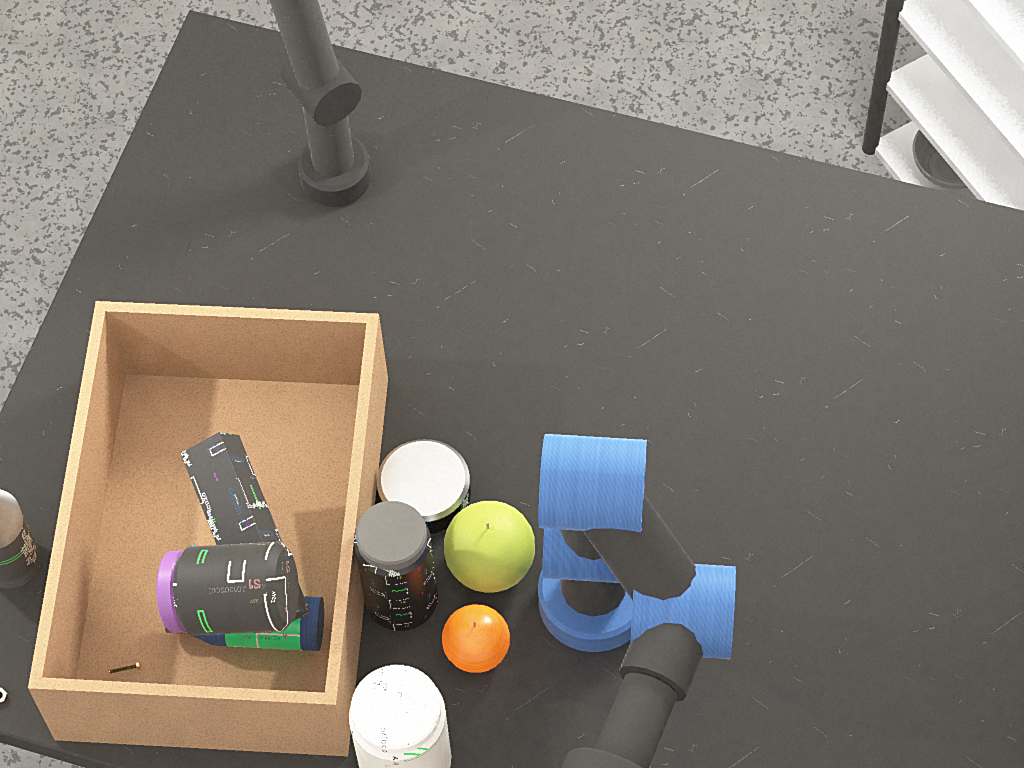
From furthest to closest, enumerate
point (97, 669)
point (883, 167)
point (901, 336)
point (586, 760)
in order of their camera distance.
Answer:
point (883, 167)
point (901, 336)
point (97, 669)
point (586, 760)

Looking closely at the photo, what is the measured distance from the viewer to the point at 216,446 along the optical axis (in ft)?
7.143

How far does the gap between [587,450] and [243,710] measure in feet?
1.252

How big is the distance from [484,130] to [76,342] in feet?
1.506

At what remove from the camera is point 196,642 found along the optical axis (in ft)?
7.301

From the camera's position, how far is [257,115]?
251.1 cm

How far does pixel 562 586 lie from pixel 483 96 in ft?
1.892

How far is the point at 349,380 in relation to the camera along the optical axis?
7.689 ft

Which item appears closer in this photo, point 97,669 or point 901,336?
point 97,669

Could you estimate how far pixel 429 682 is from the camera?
6.777 ft

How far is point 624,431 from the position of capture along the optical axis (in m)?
2.322

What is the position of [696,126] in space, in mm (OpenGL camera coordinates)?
(240, 335, -3233)

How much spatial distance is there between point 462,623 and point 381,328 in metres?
0.348

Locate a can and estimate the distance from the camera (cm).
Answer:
(426,481), 226.2 cm

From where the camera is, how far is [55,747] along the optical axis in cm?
218.3

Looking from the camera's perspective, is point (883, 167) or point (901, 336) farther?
point (883, 167)

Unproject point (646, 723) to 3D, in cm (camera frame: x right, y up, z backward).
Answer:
(10.7, -27.0, -197.4)

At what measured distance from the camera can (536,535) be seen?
7.452 feet
